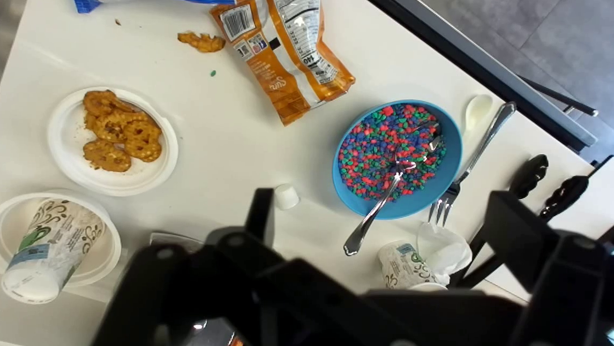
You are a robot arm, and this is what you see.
Looking through the camera, the point at <362, 203> is about 55 cm away.
A straight line from the point at <409, 62> to the spoon at <375, 213> would be 21 cm long.
The direct distance between the point at <362, 203> and the point at <41, 293> works out to 40 cm.
Looking through the camera, the point at <318, 52> is about 42 cm away.
